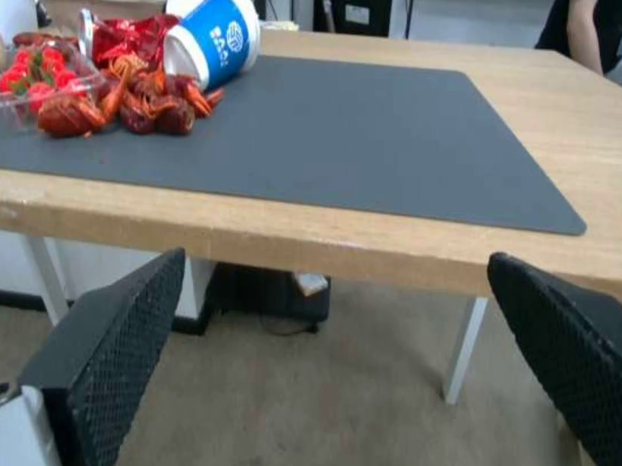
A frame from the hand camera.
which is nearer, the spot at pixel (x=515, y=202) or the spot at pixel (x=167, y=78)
The spot at pixel (x=515, y=202)
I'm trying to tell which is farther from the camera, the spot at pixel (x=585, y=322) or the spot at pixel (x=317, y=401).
The spot at pixel (x=317, y=401)
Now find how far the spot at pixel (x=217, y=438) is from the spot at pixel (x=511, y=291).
978 millimetres
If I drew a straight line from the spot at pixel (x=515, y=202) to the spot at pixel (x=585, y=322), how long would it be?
201 millimetres
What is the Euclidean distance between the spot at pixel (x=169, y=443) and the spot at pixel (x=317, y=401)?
402 millimetres
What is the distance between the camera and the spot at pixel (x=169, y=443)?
932 millimetres
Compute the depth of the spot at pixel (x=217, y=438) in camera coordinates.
951 millimetres
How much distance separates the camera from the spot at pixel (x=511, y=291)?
108 millimetres
